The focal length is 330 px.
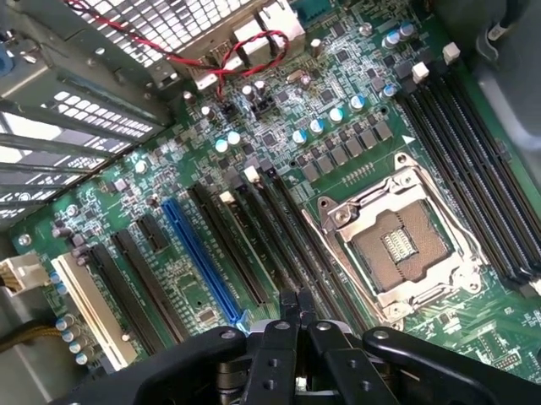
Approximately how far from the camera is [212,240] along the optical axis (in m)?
0.222

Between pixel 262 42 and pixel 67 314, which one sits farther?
pixel 67 314

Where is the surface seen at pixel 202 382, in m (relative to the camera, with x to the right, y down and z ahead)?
(-0.019, 0.050, 0.094)

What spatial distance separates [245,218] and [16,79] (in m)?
0.136

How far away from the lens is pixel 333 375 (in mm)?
80

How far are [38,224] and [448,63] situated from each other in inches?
11.23

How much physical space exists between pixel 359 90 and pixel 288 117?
0.157 feet

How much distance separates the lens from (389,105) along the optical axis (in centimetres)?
20.9

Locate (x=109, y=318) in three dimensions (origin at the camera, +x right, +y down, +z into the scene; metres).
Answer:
(-0.109, 0.076, 0.224)

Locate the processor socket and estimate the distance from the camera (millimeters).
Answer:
(401, 250), 213 millimeters

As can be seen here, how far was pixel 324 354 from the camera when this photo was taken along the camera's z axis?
3.60 inches

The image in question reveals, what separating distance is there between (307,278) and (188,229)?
0.274 feet

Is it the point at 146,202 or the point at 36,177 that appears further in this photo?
the point at 146,202

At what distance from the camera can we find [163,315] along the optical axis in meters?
0.218

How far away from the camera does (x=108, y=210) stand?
22.7 cm

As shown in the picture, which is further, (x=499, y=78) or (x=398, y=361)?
(x=499, y=78)

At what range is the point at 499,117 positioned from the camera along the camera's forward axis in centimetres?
20.4

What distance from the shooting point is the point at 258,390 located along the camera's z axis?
0.073 meters
